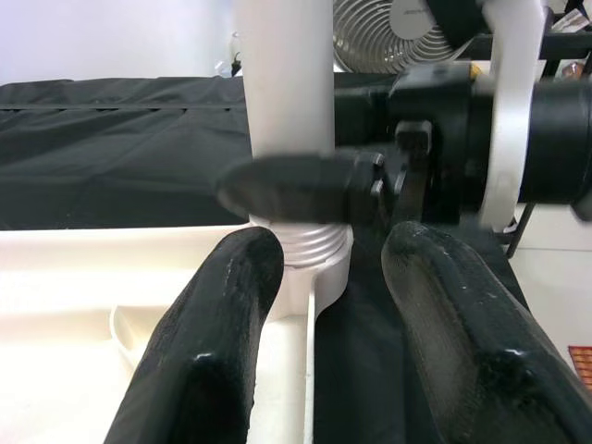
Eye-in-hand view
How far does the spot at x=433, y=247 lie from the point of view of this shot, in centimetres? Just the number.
7.7

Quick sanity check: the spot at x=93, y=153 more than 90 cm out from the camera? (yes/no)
no

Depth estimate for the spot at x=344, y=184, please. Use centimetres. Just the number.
11.4

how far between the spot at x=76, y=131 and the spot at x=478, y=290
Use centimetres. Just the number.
45.2

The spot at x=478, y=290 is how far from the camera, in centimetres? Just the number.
6.3

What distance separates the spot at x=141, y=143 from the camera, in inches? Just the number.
14.7

